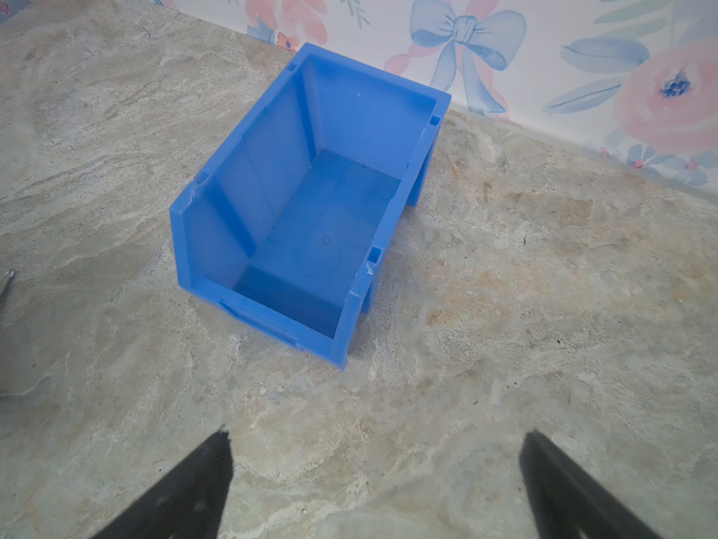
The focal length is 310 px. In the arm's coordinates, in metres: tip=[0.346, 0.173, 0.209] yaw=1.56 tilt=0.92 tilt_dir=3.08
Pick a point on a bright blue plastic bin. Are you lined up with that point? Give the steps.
Bright blue plastic bin: pixel (283, 218)
Spot straight below the gripper: (363, 437)
Offset right in the picture ≈ -0.092 m
Offset up in the picture ≈ 0.209 m
Picture right, in the arm's axes = (cos(yaw), sin(yaw)) = (cos(1.56), sin(1.56)) = (0.011, 1.000)
Picture up, in the arm's axes = (-sin(yaw), cos(yaw)) = (-1.000, 0.011)
Move = offset right * picture right + offset up * picture up = -0.092 * (0.011, 1.000) + 0.209 * (-1.000, 0.011) = (-0.210, -0.090) m
Goal = tip + move = (0.346, 0.173) + (-0.210, -0.090) = (0.136, 0.083) m
Distance to move = sqrt((-0.210)^2 + (-0.090)^2) = 0.228 m
Lined up (within 0.02 m)? 0.228 >= 0.02, so no
